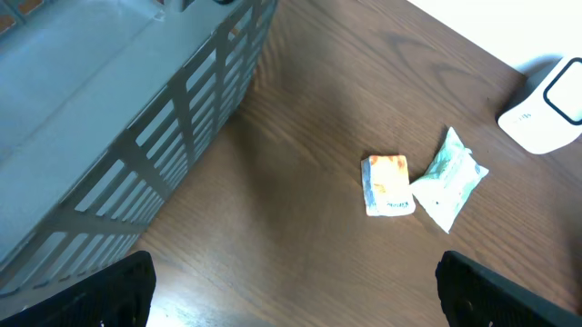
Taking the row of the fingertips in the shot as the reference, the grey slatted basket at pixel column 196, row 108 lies above it.
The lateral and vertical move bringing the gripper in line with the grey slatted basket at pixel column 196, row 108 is 0.06 metres left and 0.02 metres up.
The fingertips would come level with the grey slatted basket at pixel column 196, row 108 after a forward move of 0.12 metres.
